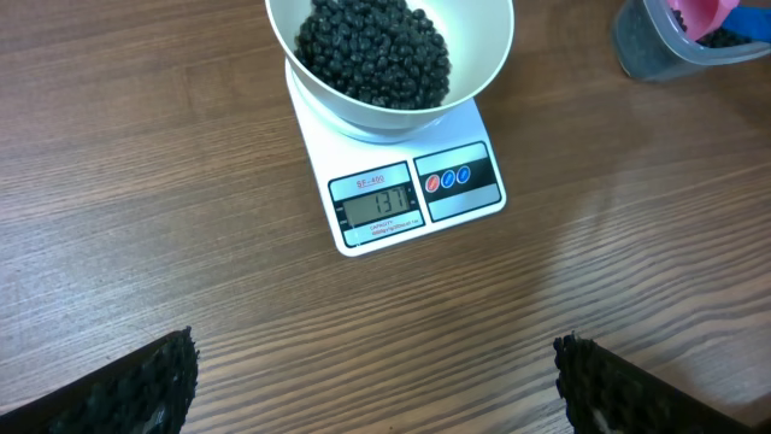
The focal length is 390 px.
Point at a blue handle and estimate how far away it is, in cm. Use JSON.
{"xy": [748, 22], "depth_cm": 35.6}
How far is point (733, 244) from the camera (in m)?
0.39
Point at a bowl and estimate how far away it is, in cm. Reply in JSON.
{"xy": [475, 23], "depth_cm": 30.5}
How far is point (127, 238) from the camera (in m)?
0.29
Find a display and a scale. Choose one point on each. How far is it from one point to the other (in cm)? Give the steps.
Display: pixel (387, 203), depth ~ 31.4 cm
Scale: pixel (411, 185), depth ~ 31.9 cm
Gap across the image ~ 2.5 cm
Depth gap = 31.9 - 31.4 = 0.5 cm
Total distance = sqrt(gap across the image**2 + depth gap**2) = sqrt(2.5**2 + 0.5**2) = 2.5 cm
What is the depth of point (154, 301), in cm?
28.5
